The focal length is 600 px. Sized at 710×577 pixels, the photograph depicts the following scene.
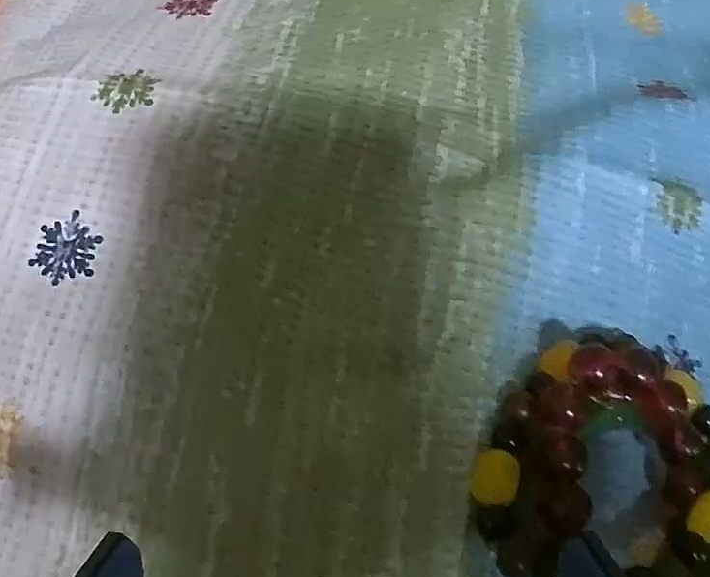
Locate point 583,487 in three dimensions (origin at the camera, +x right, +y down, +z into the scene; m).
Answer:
(0.063, 0.052, 0.147)

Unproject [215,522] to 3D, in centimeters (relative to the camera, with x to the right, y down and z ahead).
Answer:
(-3.4, 5.6, 13.4)

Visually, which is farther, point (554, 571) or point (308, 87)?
point (308, 87)

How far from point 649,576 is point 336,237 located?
0.13 metres

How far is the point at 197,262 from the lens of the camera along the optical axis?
0.538 ft

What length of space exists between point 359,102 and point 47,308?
0.12 metres

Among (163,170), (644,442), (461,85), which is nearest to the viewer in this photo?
(644,442)

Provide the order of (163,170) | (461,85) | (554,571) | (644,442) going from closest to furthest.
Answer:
1. (554,571)
2. (644,442)
3. (163,170)
4. (461,85)

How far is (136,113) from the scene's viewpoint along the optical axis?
0.18 metres

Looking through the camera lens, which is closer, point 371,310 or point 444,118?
point 371,310

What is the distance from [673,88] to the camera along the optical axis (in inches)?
8.26

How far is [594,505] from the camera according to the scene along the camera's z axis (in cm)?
14.5

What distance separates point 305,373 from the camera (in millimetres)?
154

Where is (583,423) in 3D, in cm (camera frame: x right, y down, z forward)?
(6.0, 3.4, 14.4)

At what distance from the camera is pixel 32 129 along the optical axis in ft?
0.58

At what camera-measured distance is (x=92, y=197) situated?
0.17 meters

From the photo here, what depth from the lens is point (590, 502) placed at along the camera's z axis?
132mm

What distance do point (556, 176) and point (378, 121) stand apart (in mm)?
60

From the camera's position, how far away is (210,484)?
138 mm

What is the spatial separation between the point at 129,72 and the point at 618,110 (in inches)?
6.88

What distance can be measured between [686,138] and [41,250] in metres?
0.22

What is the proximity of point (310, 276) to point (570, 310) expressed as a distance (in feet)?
0.25

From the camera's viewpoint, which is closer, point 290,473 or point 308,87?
point 290,473
